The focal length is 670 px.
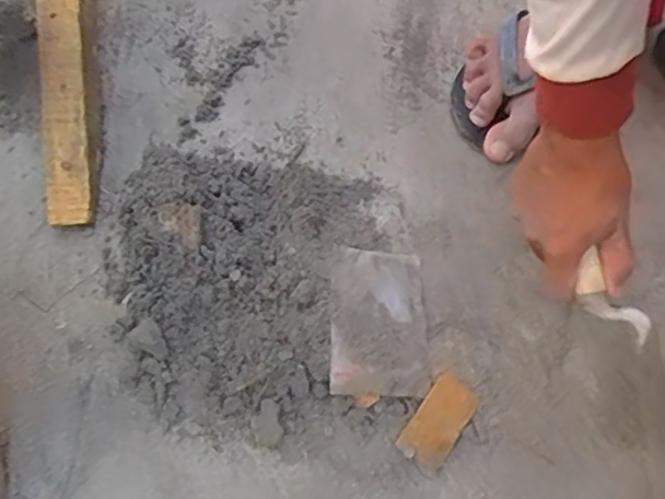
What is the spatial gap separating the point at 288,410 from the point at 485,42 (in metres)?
0.408

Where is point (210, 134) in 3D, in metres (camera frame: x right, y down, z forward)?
(-0.121, -0.114, 0.662)

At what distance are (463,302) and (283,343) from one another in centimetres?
16.7

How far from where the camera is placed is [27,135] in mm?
667

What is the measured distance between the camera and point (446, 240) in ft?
2.026

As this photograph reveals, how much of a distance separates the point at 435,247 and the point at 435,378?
0.122 meters

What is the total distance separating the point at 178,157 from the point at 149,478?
0.930 feet

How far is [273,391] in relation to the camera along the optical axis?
1.795ft

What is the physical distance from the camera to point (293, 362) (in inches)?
21.49

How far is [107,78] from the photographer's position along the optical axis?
0.685 meters

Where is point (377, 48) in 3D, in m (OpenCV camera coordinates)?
(0.048, -0.211, 0.704)

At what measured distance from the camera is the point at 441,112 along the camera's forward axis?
2.210ft

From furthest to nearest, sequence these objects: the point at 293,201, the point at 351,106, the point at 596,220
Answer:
1. the point at 351,106
2. the point at 293,201
3. the point at 596,220

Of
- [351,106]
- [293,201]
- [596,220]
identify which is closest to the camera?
[596,220]

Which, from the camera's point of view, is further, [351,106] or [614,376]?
[351,106]

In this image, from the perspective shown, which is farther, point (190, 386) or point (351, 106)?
point (351, 106)

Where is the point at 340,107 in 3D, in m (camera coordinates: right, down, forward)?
(0.008, -0.143, 0.675)

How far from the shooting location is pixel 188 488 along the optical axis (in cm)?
54.0

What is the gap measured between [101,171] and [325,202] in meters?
0.219

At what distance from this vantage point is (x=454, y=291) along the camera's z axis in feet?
1.966

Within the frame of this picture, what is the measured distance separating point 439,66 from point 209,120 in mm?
242

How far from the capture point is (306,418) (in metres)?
0.548

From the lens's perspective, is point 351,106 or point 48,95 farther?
point 351,106
